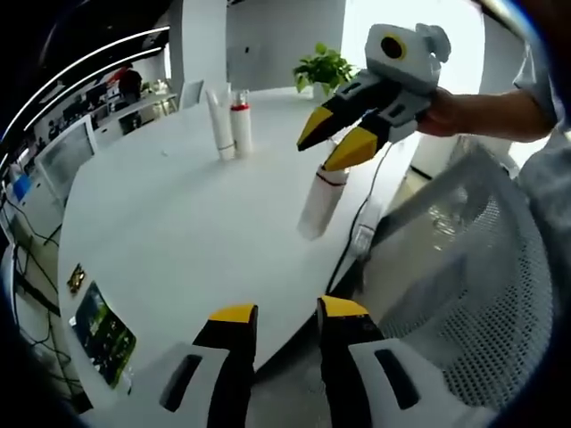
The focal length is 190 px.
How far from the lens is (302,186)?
36.7 cm

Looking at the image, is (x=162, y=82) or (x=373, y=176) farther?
(x=162, y=82)

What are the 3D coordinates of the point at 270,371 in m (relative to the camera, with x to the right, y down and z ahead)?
(-0.019, 0.169, 0.150)

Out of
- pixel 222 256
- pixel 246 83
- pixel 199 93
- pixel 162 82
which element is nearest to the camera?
pixel 222 256

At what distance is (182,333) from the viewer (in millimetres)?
166

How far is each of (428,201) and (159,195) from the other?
1.599 feet

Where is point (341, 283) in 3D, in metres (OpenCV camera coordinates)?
(0.069, 0.092, 0.231)

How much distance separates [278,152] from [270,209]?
207 millimetres

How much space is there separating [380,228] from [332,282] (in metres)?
0.138

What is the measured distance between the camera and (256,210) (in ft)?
1.035

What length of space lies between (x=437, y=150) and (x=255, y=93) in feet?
6.851

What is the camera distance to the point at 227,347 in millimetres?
61

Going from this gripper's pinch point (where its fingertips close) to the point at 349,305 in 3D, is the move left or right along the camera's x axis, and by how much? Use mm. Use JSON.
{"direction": "right", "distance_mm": 35}

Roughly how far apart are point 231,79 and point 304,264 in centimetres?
381.6

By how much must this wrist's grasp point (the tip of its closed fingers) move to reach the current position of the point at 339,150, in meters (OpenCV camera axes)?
(0.041, -0.099, 0.011)

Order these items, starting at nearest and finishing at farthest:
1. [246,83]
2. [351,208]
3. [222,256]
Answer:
[222,256]
[351,208]
[246,83]

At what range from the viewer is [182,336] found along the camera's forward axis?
164 mm

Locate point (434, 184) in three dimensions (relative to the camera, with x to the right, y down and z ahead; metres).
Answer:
(0.212, -0.044, 0.213)

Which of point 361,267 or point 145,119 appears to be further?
point 145,119

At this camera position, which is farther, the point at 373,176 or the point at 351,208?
the point at 373,176

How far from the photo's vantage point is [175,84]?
2.029 metres

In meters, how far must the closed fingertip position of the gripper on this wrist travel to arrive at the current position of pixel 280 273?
0.117

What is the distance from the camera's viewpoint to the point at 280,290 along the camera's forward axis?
221mm

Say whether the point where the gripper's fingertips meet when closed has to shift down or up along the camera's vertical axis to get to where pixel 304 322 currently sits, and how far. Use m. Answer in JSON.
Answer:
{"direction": "down", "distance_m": 0.075}

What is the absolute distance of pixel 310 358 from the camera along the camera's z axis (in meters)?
0.160

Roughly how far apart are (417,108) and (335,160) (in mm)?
98

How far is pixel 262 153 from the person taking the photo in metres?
0.454
